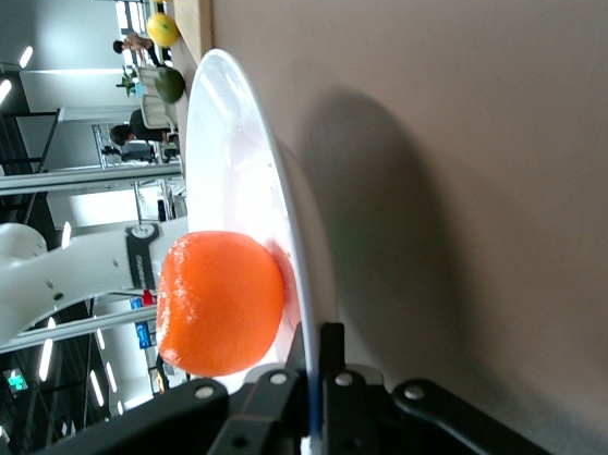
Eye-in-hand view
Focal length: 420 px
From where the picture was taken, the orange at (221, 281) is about 210 mm away.
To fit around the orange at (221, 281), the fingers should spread 63 mm.
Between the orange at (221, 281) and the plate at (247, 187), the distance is 71 mm.
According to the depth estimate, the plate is 262 mm from the camera.
